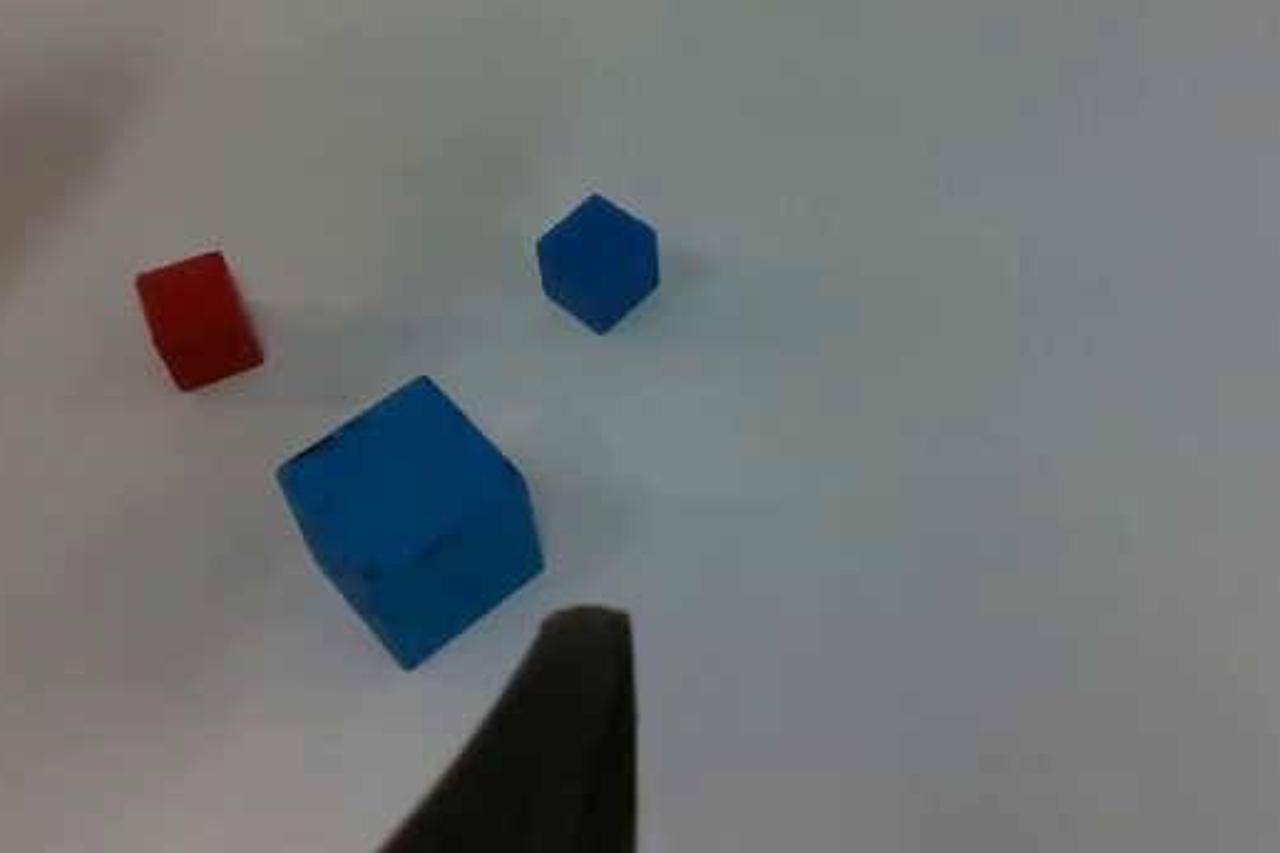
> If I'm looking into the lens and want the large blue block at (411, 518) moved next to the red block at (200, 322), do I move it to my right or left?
Right
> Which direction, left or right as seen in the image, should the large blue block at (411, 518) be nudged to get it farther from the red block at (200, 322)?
Right
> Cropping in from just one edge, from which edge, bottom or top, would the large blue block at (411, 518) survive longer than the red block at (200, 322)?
Top
